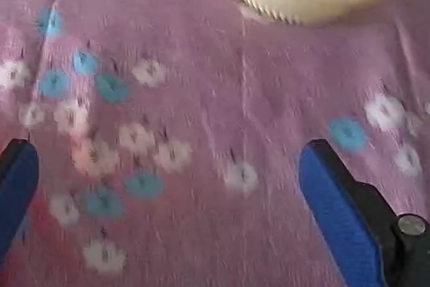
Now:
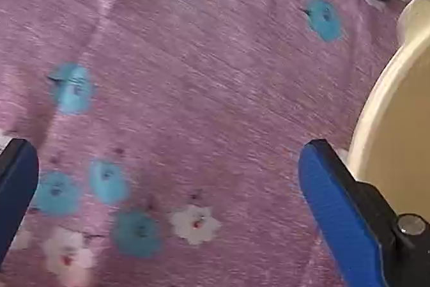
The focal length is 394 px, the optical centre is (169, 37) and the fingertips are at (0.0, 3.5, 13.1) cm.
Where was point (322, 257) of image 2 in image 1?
[254, 72]
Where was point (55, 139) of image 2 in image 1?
[47, 53]
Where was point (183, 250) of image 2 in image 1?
[146, 90]
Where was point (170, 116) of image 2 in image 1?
[115, 16]
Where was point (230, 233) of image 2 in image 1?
[177, 71]
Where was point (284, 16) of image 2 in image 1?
out of view
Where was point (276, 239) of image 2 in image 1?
[213, 66]
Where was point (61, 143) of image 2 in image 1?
[51, 53]
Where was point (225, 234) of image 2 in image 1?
[173, 72]
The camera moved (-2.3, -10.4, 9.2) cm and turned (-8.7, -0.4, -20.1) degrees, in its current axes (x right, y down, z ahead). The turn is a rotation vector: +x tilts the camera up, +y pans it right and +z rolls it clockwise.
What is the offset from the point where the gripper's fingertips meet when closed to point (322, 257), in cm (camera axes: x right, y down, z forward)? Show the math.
Match in image 1: (254, 72)
Lens distortion: too large to triangulate
Depth ≈ 15.8 cm
Right of the camera ≈ 7.4 cm
Down from the camera ≈ 10.7 cm
From the fingertips = (right, down, depth) − fingertips = (7.4, 10.7, 15.8) − (0.0, 3.5, 13.1) = (7.4, 7.2, 2.7) cm
If I closed now, would that point be between the fingertips? no
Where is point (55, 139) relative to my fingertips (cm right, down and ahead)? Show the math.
Match in image 1: (47, 53)
Lens distortion: small
Corrected for the turn = (47, 53) rotated by (8.7, 0.4, 20.1) degrees = (61, -49)
Parallax in y = -49 − 139 = -188 px
Pixels from centre = -49 − 37 = -86 px
Depth = (focal length × move down − pixels from centre × move ahead) / parallax = (394 × (-10.4) − (-86) × 9.2) / (-188) = (-4097.6 − (-791.2)) / (-188) = -3306.4 / (-188) = 17.6 cm
Right of the camera ≈ -5.4 cm
Down from the camera ≈ 4.8 cm
From the fingertips = (right, down, depth) − fingertips = (-5.4, 4.8, 17.6) − (0.0, 3.5, 13.1) = (-5.4, 1.3, 4.5) cm
If I closed now, would that point be between the fingertips? no
